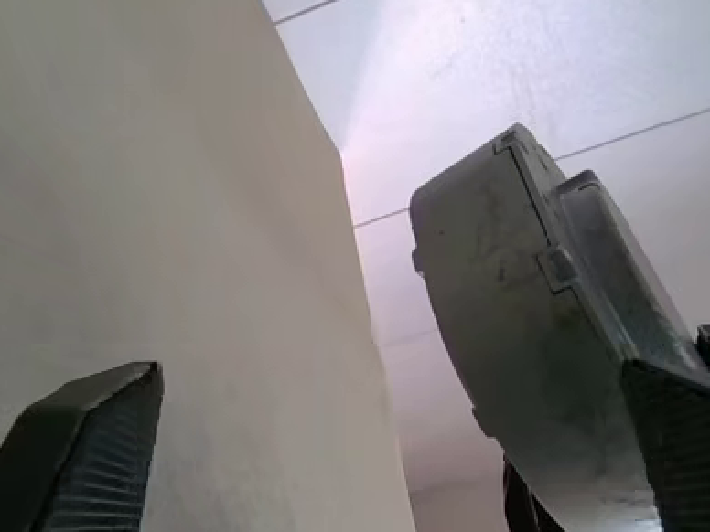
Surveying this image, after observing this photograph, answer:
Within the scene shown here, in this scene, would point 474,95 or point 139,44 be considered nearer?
point 139,44

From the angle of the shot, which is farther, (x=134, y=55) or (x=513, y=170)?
(x=134, y=55)

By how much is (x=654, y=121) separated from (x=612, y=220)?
95.2 centimetres

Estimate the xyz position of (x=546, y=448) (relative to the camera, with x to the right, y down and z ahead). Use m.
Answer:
(0.032, 0.031, 0.121)

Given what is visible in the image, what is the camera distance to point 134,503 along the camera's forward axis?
8.9 cm

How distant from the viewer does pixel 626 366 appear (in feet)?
0.34

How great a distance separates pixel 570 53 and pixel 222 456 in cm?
74.2

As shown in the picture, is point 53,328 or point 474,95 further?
point 474,95

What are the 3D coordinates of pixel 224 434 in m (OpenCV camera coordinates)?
(-0.061, 0.079, 0.332)

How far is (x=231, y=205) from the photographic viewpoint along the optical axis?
45.9 centimetres

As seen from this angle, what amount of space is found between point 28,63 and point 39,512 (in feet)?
0.80

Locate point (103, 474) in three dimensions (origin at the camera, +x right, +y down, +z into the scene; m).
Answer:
(-0.028, 0.023, 0.077)

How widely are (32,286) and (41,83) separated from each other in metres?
0.09

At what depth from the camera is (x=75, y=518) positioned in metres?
0.07

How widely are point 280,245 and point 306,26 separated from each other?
36.9 centimetres

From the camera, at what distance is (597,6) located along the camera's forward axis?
85.0 centimetres

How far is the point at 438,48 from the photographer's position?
87.2 cm

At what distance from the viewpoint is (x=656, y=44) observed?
2.945 ft

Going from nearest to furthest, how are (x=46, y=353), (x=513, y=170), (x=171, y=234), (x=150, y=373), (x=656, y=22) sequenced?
1. (x=150, y=373)
2. (x=513, y=170)
3. (x=46, y=353)
4. (x=171, y=234)
5. (x=656, y=22)

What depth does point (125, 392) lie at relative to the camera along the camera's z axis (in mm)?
87

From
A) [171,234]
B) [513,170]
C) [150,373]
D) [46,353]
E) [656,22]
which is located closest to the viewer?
[150,373]

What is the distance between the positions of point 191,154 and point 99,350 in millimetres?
192

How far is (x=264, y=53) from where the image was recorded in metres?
0.72
